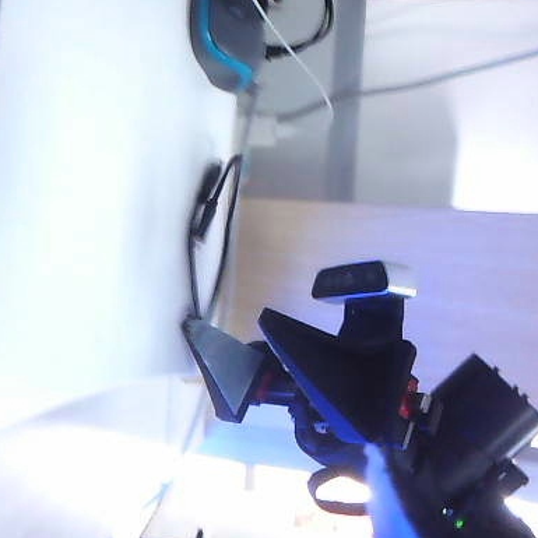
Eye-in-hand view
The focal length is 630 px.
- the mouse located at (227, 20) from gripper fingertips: 36 cm
